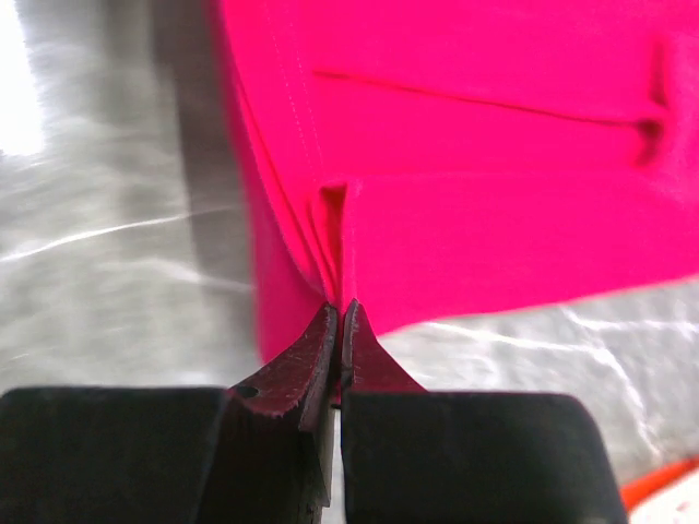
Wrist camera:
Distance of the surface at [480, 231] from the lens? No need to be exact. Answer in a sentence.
The distance between the camera and the surface at [480, 231] comes out to 276 mm.
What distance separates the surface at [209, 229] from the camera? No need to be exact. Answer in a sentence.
The depth of the surface at [209, 229] is 212 mm.
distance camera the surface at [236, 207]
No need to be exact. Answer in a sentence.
The surface at [236, 207] sits 217 mm from the camera.
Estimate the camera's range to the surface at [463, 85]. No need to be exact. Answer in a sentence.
In this image, the depth of the surface at [463, 85] is roughly 258 mm.
